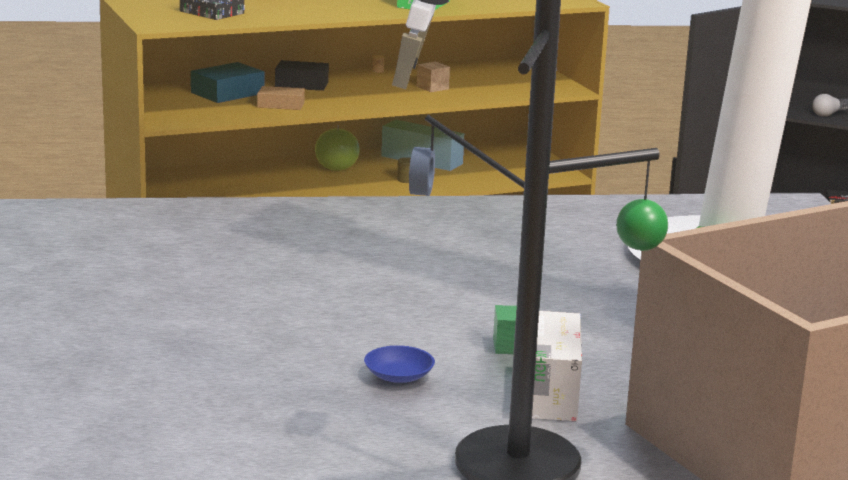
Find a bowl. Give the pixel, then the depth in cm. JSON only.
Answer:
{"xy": [399, 363], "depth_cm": 189.8}

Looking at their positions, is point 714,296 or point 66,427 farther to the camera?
point 66,427

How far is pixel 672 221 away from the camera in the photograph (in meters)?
2.356

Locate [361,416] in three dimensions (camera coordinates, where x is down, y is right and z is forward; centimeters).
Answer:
(19.3, -6.9, 178.0)

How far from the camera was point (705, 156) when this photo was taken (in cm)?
338.3

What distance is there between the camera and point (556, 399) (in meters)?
1.779

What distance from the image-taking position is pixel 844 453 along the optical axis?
1580 millimetres

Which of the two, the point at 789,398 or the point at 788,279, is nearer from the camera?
the point at 789,398

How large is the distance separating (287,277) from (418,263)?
0.184 metres

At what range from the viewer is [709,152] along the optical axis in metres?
3.387

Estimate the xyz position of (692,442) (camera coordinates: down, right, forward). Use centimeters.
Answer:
(21.0, 27.8, 168.2)

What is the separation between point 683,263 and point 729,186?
283 millimetres

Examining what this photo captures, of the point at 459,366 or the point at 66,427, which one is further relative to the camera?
the point at 459,366

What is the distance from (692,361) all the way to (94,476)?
2.028ft

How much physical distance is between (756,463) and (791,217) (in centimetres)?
32.0

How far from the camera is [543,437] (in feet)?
5.645

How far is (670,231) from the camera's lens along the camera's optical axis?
2.327 m

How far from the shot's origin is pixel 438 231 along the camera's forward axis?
231.9cm
